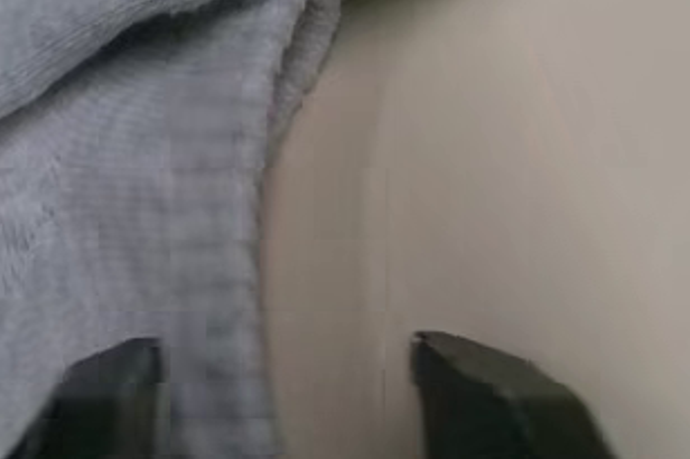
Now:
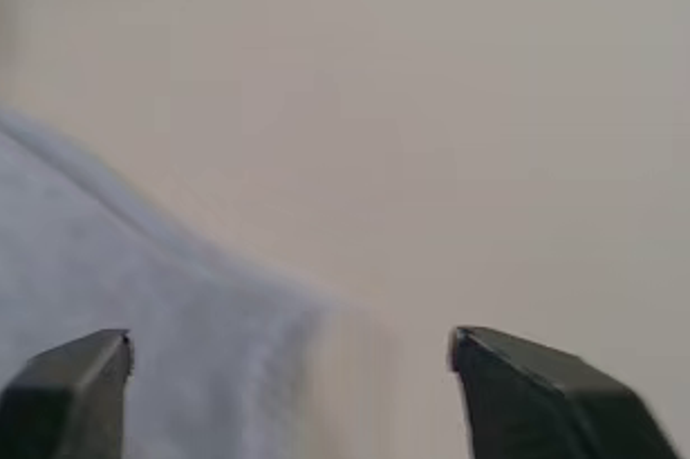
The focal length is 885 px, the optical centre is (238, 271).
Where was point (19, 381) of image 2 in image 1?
on the gripper
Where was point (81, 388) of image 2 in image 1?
on the gripper
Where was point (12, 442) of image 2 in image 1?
on the gripper
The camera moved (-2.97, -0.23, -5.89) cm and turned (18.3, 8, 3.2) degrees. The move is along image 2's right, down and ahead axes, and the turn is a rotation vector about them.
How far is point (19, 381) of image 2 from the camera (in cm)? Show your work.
Match in image 1: it moves with the camera, so can't triangulate
Depth ≈ 7.8 cm
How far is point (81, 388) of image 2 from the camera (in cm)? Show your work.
Match in image 1: it moves with the camera, so can't triangulate
Depth ≈ 7.8 cm
